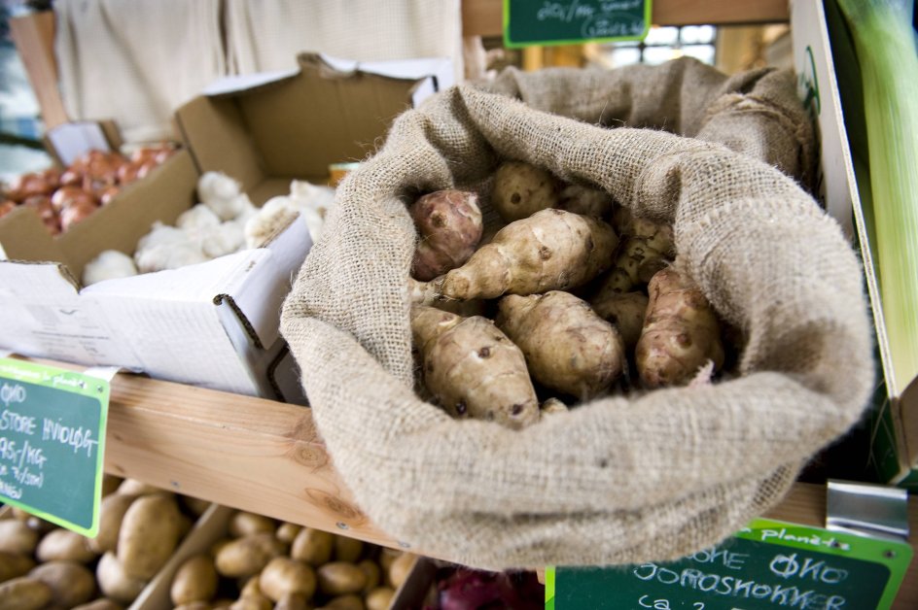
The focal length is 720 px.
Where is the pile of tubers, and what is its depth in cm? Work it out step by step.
Pixel: (549, 300)
Edge pixels: (412, 277), (727, 329)
Apparent size = √((727 - 412)² + (329 - 277)²) = 319 px
True size ≈ 19.8 cm
Distance from the camera = focal length · true size / apparent size = 720 · 19.8 / 319 = 44.7 cm
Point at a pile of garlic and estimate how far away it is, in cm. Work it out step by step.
Pixel: (215, 228)
Edge pixels: (83, 273), (334, 189)
Apparent size = √((334 - 83)² + (273 - 189)²) = 265 px
True size ≈ 27.2 cm
Distance from the camera = focal length · true size / apparent size = 720 · 27.2 / 265 = 73.9 cm
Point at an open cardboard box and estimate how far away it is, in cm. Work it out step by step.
Pixel: (301, 118)
Edge pixels: (189, 149), (451, 77)
Apparent size = √((451 - 189)² + (149 - 77)²) = 272 px
True size ≈ 31.8 cm
Distance from the camera = focal length · true size / apparent size = 720 · 31.8 / 272 = 84.2 cm
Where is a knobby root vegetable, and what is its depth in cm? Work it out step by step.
Pixel: (534, 257)
Edge pixels: (441, 285), (614, 234)
Apparent size = √((614 - 441)² + (285 - 234)²) = 180 px
True size ≈ 11.3 cm
Distance from the camera = focal length · true size / apparent size = 720 · 11.3 / 180 = 45.2 cm
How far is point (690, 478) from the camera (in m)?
0.317
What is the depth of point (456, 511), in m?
0.325
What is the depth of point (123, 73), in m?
0.980
